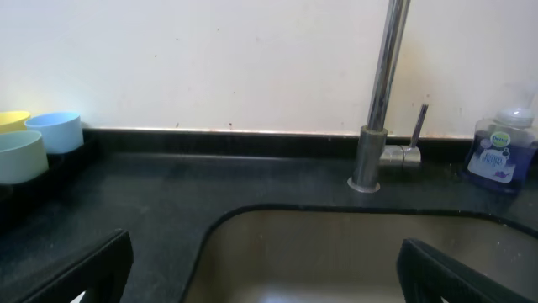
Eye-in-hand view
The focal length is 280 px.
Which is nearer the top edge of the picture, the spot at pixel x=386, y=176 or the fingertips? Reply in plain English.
The spot at pixel x=386, y=176 is nearer the top of the picture than the fingertips.

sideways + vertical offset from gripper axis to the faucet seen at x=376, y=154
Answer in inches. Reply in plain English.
The sideways and vertical offset from the gripper's axis to the faucet seen at x=376, y=154 is 5.8 inches right and 4.3 inches down.

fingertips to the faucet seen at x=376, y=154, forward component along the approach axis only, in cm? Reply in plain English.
The forward offset of the faucet seen at x=376, y=154 from the gripper's fingertips along the approach axis is 27.1 centimeters.

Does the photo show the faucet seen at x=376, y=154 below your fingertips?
No.

